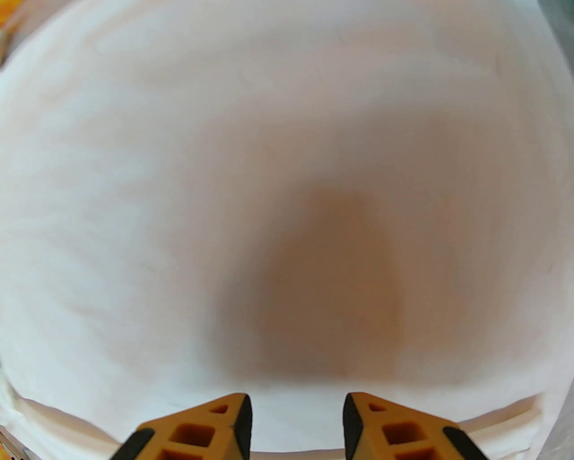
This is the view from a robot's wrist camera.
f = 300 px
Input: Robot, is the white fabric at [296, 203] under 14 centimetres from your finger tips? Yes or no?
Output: Yes.
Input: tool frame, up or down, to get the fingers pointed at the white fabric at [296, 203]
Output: Up.
